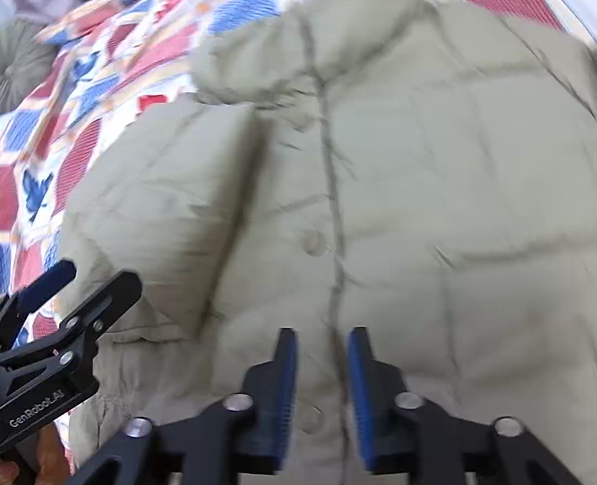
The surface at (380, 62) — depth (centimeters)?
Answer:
about 21.9 cm
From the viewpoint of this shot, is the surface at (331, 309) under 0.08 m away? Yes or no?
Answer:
no
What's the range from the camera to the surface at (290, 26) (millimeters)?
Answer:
about 240 mm
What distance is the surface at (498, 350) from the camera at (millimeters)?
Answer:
about 127 mm
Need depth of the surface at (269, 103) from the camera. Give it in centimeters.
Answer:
about 26.0 cm
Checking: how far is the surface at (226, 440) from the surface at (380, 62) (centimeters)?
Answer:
about 25.0 cm
